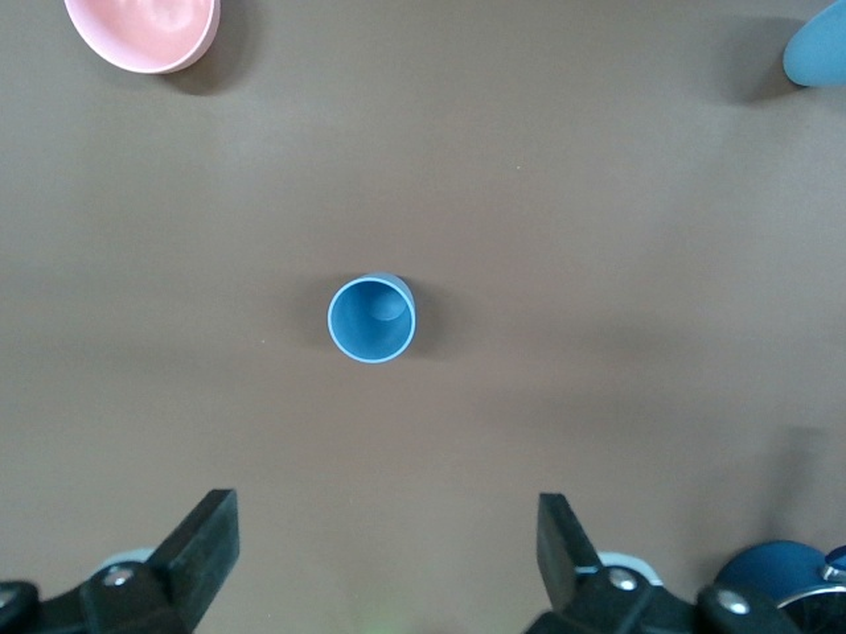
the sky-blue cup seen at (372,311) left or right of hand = left
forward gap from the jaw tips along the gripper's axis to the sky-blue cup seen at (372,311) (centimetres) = 40.3
